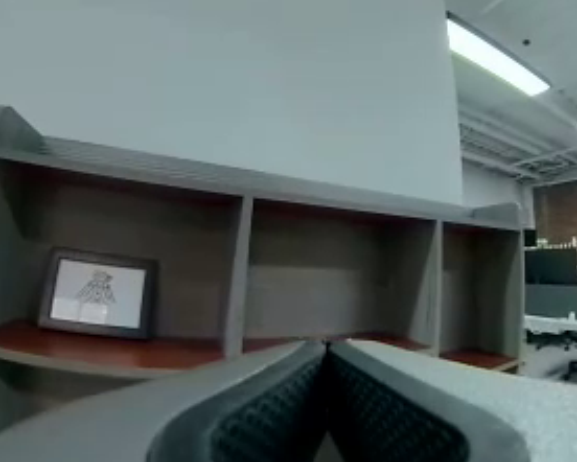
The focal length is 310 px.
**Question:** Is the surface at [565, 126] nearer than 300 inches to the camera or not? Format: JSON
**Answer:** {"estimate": true}

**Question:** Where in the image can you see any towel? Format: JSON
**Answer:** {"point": null}

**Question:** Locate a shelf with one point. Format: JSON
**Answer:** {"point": [210, 287]}

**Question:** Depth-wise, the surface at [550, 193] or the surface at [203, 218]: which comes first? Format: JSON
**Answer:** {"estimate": "surface at [203, 218]"}

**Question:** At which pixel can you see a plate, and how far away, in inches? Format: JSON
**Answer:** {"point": null, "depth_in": null}

